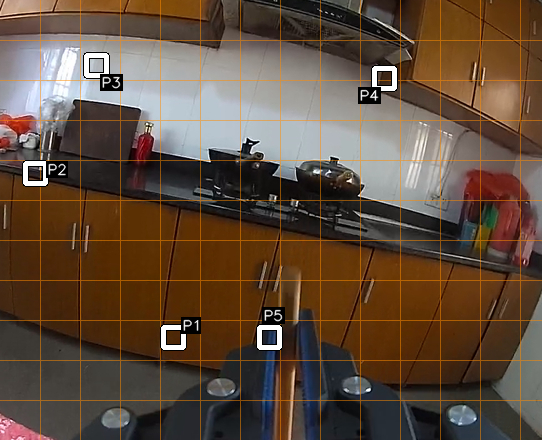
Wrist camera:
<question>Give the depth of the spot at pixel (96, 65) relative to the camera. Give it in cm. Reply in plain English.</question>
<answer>Close to 154 cm.</answer>
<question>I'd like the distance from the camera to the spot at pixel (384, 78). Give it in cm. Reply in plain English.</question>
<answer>Close to 163 cm.</answer>
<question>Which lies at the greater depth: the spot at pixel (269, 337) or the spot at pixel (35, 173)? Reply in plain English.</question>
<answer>The spot at pixel (35, 173) is more distant.</answer>
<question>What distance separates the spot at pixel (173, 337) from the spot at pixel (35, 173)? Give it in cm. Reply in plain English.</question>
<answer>approx 86 cm</answer>
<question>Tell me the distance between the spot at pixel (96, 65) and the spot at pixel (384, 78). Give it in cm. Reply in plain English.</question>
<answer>Looks like 154 cm.</answer>
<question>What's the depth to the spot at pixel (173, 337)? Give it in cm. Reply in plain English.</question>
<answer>128 cm or so.</answer>
